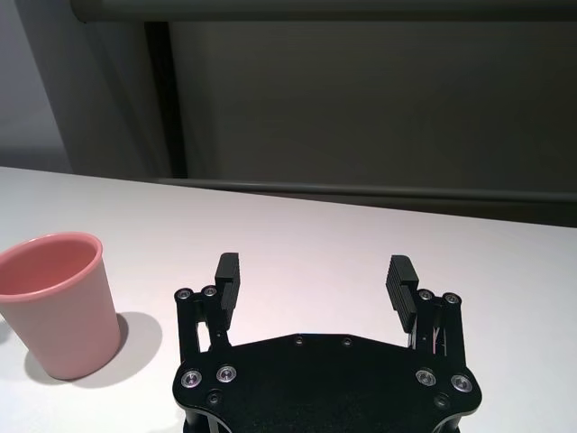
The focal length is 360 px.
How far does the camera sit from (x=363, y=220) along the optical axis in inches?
16.66

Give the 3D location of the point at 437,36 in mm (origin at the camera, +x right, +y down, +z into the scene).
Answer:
(321, -401, 768)

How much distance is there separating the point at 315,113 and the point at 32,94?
57.5 centimetres

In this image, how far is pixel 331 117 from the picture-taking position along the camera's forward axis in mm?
884

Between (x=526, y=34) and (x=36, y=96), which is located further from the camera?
(x=526, y=34)

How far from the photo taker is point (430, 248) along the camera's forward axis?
37.5 centimetres

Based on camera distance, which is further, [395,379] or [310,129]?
[310,129]

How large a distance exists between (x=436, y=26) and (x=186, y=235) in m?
0.712

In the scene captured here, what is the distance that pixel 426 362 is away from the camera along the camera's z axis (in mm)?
109

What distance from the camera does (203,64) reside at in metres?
0.854

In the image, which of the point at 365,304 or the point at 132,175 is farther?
the point at 132,175

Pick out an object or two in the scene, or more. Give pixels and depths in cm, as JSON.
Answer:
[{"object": "cup", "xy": [59, 316], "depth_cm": 21.4}]

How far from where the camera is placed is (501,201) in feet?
2.491

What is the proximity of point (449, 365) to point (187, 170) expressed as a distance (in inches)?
39.90

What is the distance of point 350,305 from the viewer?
0.304m

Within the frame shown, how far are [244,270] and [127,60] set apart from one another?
0.669 meters

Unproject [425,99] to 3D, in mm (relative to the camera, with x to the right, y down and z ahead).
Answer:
(322, -287, 840)

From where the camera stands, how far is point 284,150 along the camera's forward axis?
944 mm
